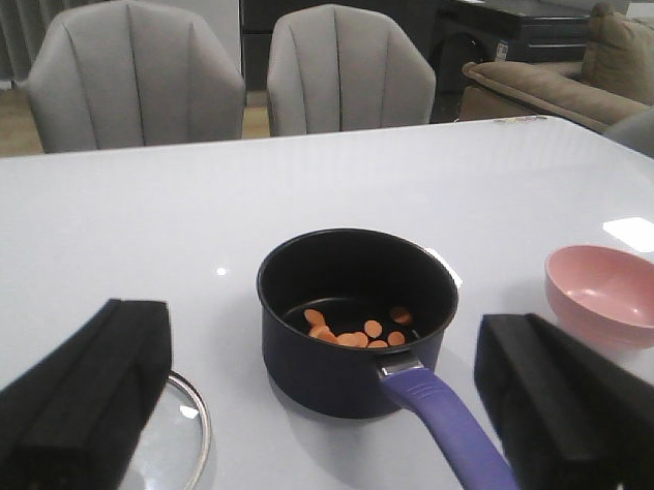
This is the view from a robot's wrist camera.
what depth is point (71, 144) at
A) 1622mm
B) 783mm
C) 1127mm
C)
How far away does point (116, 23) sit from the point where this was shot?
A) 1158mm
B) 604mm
A)
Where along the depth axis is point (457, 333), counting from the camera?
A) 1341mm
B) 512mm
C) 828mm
B)
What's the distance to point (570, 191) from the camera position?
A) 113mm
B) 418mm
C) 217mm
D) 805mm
D)
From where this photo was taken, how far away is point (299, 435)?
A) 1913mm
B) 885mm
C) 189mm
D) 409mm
D)
